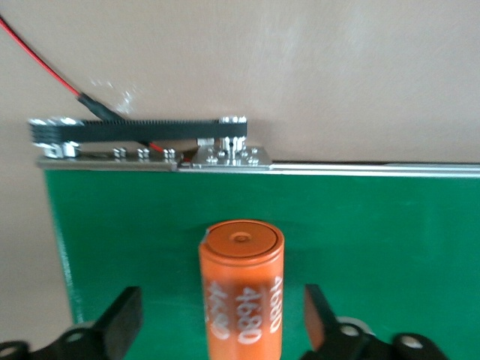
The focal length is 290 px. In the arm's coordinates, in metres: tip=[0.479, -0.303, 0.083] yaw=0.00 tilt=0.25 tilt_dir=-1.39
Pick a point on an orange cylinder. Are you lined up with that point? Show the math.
Orange cylinder: at (241, 250)
Going straight down, the gripper lands at: (224, 293)
Gap right in the image ≈ 0.010 m
Gap up in the image ≈ 0.034 m
Image right, in the arm's axes = (cos(yaw), sin(yaw)) = (cos(0.00), sin(0.00)) = (1.000, 0.000)
Image up, in the arm's axes = (-sin(yaw), cos(yaw)) = (0.000, 1.000)
Move = gap right × image right + gap up × image up = 0.010 × (1.000, 0.000) + 0.034 × (0.000, 1.000) = (0.010, 0.034) m
Goal = tip + move = (0.479, -0.303) + (0.010, 0.034) = (0.489, -0.269) m
Distance to move = √(0.010² + 0.034²) = 0.035 m
Lined up (within 0.02 m)? 0.035 ≥ 0.02, so no
